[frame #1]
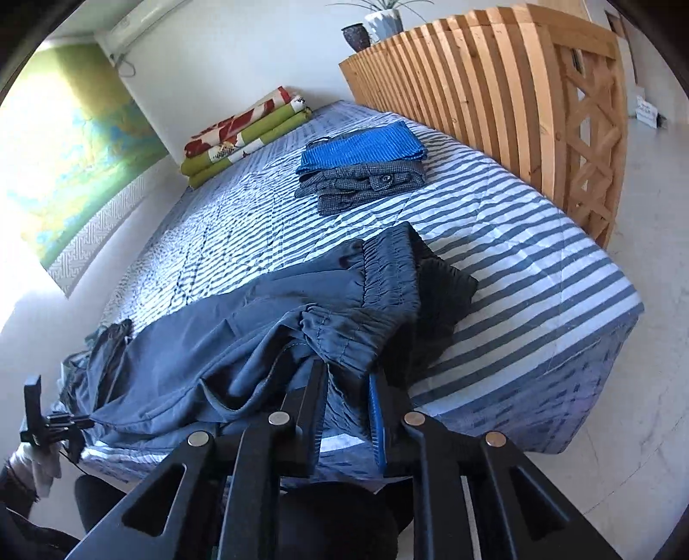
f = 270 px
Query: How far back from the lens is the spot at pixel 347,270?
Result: ~25.9 centimeters
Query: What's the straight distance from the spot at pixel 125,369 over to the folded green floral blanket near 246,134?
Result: ~140.0 centimeters
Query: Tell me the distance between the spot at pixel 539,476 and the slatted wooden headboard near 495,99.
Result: ~44.9 centimeters
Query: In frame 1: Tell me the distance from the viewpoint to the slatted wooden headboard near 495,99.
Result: ~26.9 centimeters
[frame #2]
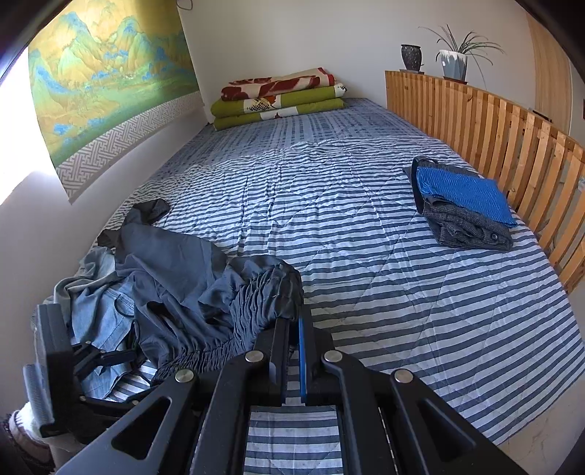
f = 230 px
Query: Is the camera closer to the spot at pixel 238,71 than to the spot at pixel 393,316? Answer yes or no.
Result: no
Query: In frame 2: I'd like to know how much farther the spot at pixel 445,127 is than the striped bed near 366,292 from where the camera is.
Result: ~29.9 centimeters
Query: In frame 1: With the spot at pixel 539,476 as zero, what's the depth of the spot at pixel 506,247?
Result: ~19.5 centimeters
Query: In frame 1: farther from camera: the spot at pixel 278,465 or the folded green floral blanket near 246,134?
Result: the folded green floral blanket near 246,134
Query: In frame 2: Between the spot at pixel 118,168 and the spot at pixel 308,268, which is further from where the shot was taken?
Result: the spot at pixel 118,168
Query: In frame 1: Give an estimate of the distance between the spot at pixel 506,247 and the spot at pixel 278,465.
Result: ~27.7 centimeters
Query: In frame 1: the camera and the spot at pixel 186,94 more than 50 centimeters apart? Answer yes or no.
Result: yes
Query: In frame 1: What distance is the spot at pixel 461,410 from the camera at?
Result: ~17.0 centimeters
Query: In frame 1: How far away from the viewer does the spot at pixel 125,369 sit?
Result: ~34.0 centimeters
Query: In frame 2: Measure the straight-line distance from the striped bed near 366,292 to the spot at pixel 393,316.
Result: ~5.6 centimeters
